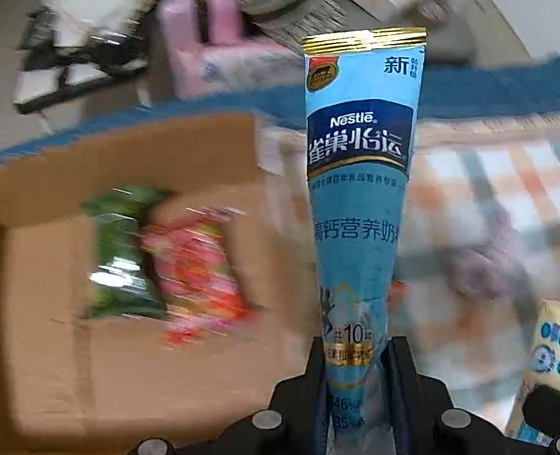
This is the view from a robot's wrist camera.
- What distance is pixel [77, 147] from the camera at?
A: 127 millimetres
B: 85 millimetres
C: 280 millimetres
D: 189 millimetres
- C
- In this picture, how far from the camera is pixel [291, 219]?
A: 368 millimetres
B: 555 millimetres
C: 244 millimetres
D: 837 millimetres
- A
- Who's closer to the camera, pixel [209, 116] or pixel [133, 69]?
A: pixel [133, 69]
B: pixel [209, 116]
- B
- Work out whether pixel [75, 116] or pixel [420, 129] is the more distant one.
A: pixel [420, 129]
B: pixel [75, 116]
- B
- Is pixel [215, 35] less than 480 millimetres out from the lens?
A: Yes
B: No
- B
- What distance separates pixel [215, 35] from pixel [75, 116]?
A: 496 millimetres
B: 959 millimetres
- A
